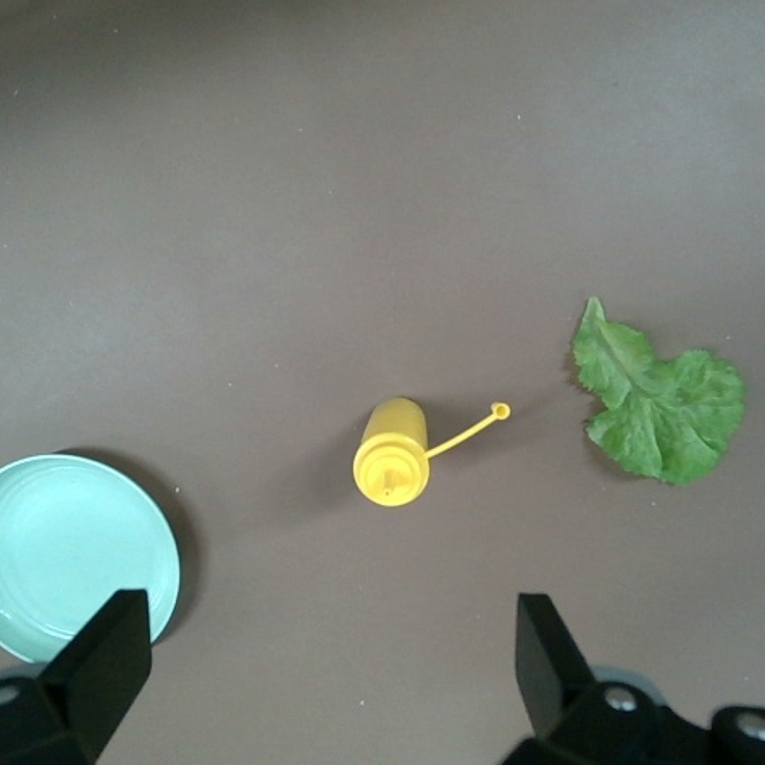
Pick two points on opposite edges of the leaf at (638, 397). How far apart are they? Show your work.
True size ~ 13.8 cm
Edges: (579, 369), (728, 440)
Size in the image = sqrt((728 - 579)**2 + (440 - 369)**2) = 165 px
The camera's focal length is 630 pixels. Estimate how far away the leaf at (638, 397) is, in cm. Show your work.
Depth = focal length * true size / size in the image = 630 * 13.8 / 165 = 52.7 cm
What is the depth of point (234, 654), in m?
0.565
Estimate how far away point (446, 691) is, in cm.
56.0
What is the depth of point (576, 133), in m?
0.487
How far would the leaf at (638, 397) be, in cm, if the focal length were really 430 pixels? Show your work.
Depth = focal length * true size / size in the image = 430 * 13.8 / 165 = 36.0 cm
